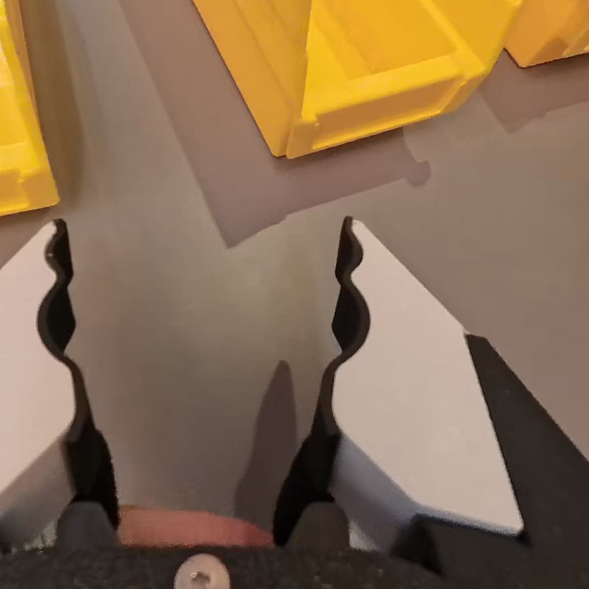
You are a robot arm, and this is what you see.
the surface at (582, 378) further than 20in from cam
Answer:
nope
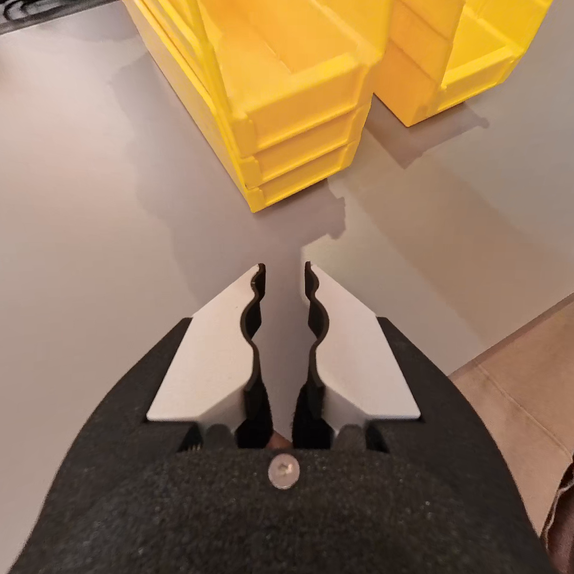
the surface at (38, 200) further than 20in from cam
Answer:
nope
